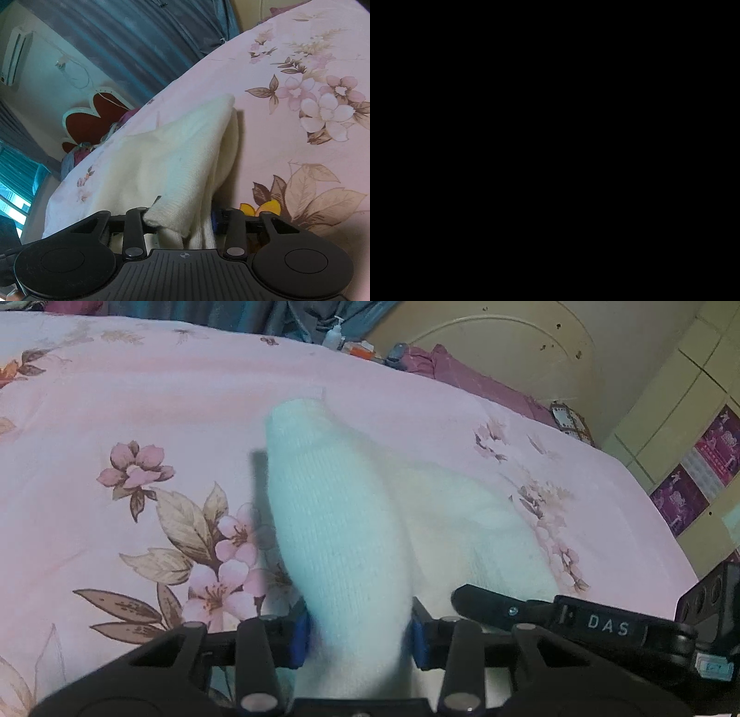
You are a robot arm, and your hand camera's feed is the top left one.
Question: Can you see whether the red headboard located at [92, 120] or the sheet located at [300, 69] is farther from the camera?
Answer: The red headboard

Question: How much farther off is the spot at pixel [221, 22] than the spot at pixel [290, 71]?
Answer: Roughly 32.1 inches

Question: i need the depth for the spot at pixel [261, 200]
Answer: Roughly 4.9 inches

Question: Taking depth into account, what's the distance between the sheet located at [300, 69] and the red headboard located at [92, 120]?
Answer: Roughly 79.3 inches

